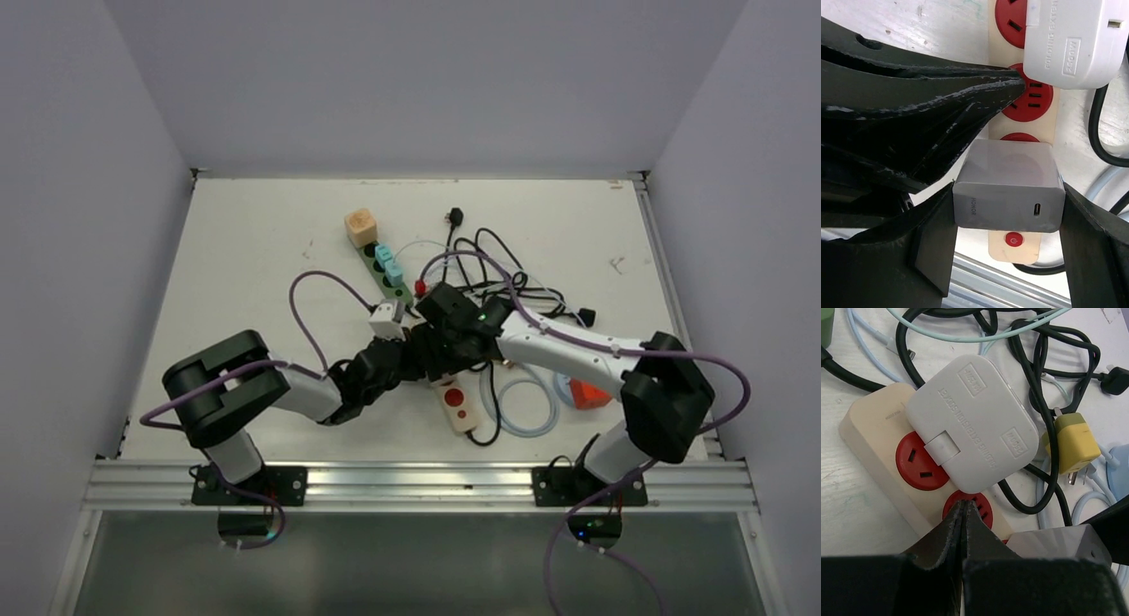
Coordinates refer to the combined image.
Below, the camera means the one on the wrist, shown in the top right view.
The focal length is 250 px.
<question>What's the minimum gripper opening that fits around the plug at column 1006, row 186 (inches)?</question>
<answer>Approx. 2.0 inches</answer>
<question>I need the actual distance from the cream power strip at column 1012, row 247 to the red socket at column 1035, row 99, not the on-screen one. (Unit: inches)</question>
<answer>Approx. 4.7 inches</answer>
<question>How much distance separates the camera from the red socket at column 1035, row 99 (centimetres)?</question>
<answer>Approx. 15.6 centimetres</answer>
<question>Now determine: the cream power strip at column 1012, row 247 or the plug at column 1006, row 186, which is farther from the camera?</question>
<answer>The cream power strip</answer>
